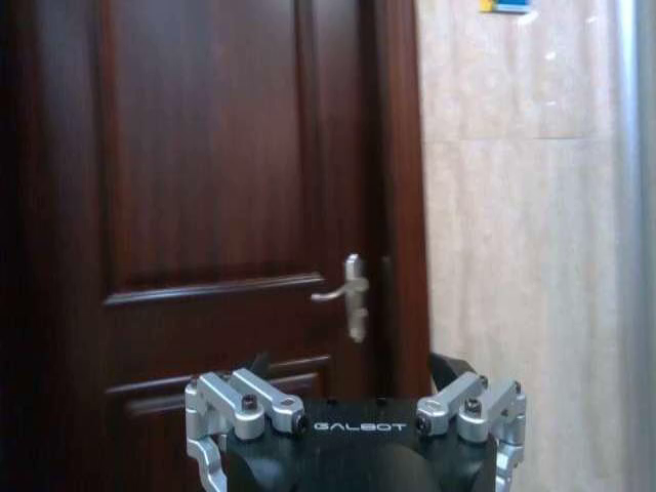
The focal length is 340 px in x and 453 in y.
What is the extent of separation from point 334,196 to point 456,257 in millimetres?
276

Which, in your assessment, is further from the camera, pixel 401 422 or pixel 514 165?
pixel 514 165

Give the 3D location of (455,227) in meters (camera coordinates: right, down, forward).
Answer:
(0.252, -0.035, 0.692)

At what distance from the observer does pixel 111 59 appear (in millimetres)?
655

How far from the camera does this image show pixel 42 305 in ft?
2.04

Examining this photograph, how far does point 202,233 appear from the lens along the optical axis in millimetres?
686

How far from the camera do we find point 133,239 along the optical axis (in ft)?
2.16

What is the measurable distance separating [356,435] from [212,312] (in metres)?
0.62

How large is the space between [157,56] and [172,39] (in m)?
0.04

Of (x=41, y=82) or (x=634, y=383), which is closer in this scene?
(x=41, y=82)

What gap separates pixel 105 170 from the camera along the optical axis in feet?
2.13

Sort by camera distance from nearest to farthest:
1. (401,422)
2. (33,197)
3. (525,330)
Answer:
(401,422) < (33,197) < (525,330)

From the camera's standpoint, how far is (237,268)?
700mm

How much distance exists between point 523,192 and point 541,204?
51mm

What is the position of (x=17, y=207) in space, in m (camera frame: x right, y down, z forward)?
(-0.567, -0.057, 0.596)

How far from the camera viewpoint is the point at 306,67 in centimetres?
73.1

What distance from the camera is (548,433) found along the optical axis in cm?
73.3

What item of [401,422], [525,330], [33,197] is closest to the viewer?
[401,422]

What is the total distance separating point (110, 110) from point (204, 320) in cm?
36.1

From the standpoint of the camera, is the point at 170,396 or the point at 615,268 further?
the point at 615,268

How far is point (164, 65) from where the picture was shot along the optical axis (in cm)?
67.5

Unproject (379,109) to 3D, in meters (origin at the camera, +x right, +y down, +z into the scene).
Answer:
(0.095, -0.219, 0.693)

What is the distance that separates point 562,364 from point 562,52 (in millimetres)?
523
